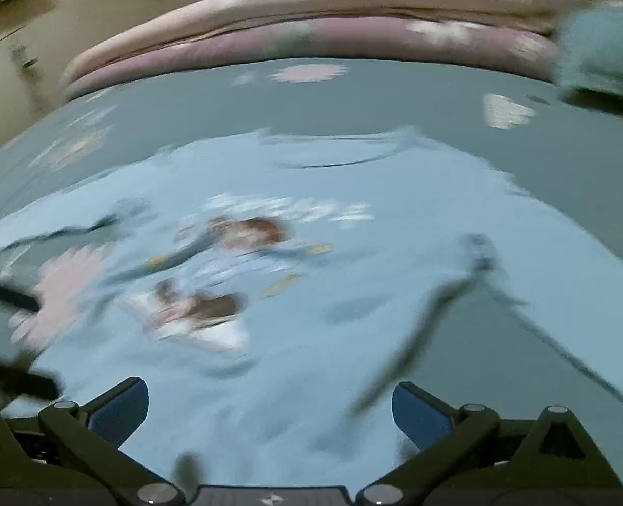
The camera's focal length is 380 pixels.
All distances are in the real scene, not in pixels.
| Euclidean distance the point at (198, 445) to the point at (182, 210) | 244 millimeters. |
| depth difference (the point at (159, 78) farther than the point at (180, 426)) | 764 millimeters. |
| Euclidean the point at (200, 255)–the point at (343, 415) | 181 millimeters. |
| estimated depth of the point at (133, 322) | 254 millimeters. |
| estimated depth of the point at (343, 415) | 182 millimeters. |
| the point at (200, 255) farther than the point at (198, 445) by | 124 millimeters. |
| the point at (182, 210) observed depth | 362 millimeters. |
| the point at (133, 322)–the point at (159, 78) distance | 940 millimeters. |
